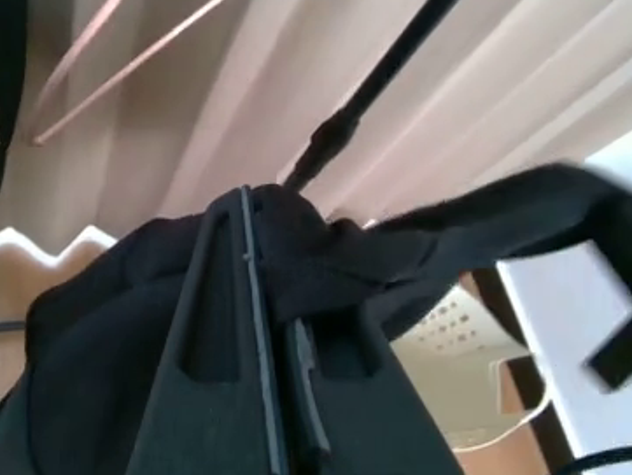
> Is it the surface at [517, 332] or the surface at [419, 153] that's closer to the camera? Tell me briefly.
The surface at [419, 153], I think.
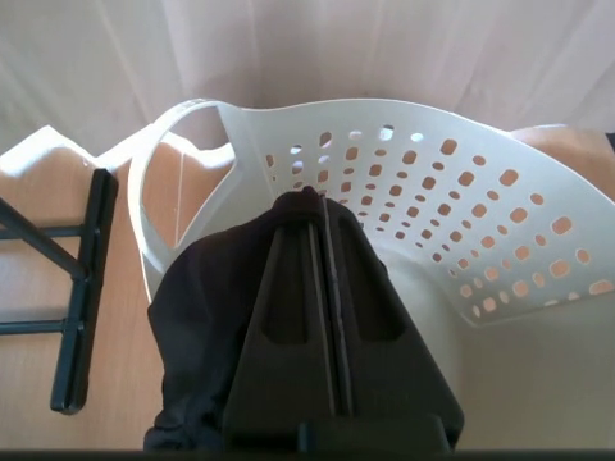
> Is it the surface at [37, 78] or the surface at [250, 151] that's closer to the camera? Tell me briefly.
The surface at [250, 151], I think.
